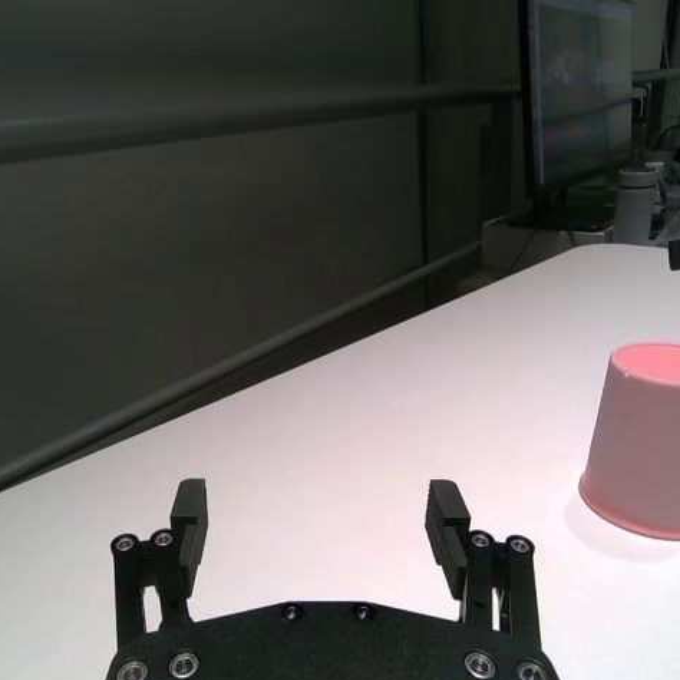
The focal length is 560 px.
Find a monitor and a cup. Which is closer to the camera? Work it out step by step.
Monitor: at (574, 42), depth ≈ 109.2 cm
Cup: at (652, 481), depth ≈ 26.8 cm
Depths: 26.8 < 109.2
Closer: cup
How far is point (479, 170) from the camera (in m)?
1.387
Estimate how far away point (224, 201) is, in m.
1.027
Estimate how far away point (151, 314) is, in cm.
95.8
